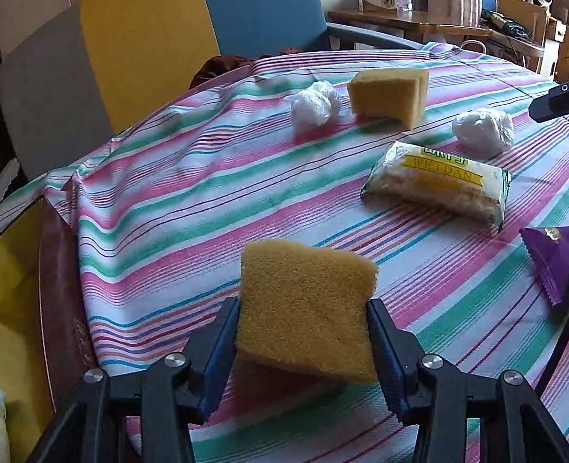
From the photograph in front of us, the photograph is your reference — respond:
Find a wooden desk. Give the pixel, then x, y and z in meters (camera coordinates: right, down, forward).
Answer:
(417, 20), at (0.439, -0.724, 0.704)

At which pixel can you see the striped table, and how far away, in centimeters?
(193, 193), 22.1 centimeters

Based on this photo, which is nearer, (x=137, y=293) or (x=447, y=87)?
(x=137, y=293)

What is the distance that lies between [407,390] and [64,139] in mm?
987

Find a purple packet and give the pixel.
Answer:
(564,260)

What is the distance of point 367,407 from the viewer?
10.3 centimetres

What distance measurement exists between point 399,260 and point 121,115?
0.860 meters

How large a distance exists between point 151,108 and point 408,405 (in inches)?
35.32

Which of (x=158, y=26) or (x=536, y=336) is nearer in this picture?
(x=536, y=336)

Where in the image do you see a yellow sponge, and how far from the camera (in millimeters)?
(305,305), 108 millimeters

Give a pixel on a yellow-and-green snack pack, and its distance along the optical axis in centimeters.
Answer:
(438,186), 16.8 centimeters

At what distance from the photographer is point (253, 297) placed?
0.368 ft

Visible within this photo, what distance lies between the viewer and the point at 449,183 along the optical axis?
16.5 centimetres

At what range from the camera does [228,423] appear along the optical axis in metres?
0.106

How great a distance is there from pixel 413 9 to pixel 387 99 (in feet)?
4.530

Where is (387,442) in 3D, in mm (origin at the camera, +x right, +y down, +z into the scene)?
(41, 88, 90)

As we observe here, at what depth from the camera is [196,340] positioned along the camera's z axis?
8.8 cm

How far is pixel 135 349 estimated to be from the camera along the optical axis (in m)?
0.134

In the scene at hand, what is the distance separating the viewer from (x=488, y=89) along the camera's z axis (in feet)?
1.059

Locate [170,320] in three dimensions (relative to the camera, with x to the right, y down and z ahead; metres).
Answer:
(-0.064, 0.049, 0.147)

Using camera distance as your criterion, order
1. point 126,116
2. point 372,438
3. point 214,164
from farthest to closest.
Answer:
point 126,116 → point 214,164 → point 372,438

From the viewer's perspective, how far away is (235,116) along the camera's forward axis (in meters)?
0.289

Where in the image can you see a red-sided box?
(1, 305)
